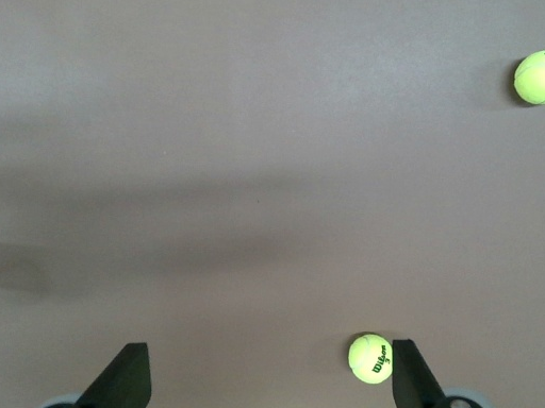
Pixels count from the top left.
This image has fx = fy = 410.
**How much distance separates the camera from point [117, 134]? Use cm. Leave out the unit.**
62.3

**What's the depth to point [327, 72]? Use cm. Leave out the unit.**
56.6

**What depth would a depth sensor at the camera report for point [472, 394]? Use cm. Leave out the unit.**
64.0

